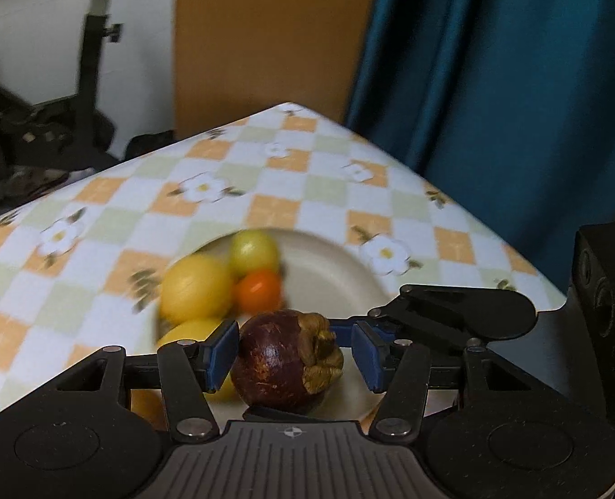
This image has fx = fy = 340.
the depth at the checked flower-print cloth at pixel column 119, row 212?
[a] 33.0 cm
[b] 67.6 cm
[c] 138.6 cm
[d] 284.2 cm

a

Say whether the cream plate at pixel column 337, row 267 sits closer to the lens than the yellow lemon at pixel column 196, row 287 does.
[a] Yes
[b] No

b

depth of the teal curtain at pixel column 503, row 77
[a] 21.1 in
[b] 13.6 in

b

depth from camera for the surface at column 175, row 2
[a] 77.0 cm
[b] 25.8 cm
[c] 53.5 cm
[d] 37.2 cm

d

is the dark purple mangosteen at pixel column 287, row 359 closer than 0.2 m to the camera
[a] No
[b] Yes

b

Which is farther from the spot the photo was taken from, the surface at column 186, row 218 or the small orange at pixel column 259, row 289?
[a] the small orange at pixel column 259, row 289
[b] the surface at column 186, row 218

b

